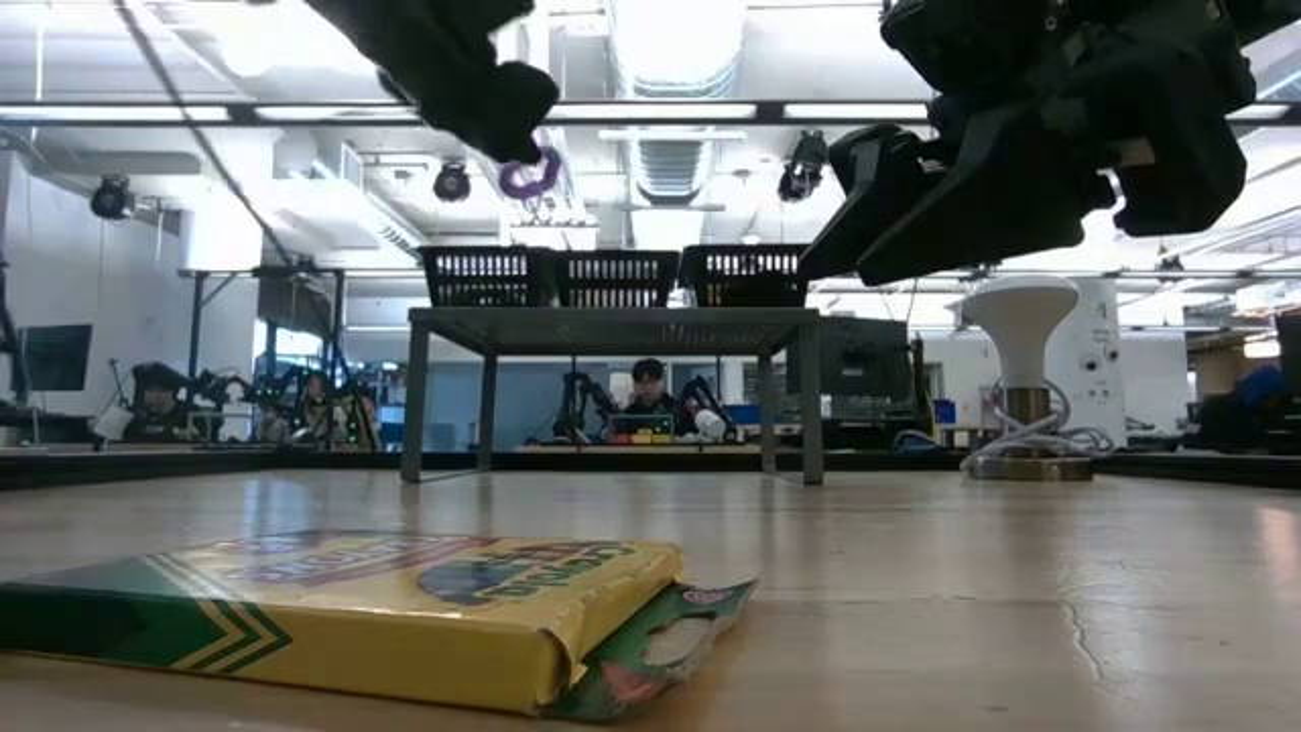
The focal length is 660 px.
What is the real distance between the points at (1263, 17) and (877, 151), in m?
0.181
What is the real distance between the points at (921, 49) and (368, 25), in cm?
30.9
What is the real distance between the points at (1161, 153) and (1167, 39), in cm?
3.3
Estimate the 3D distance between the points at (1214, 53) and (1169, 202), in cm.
11.8
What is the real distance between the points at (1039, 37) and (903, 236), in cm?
9.8
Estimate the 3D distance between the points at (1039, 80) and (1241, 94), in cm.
11.8
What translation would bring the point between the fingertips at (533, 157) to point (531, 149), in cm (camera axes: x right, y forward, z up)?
0.1, -1.7, 0.1
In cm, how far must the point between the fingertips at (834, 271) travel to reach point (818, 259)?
2.3
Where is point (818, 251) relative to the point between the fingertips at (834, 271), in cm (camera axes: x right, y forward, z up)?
-0.2, 2.1, 1.2
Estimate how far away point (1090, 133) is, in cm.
24.3
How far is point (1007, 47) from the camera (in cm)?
26.2
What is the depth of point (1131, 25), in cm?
28.1
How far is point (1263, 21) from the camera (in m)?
0.303
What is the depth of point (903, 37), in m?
0.293
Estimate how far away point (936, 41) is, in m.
0.283
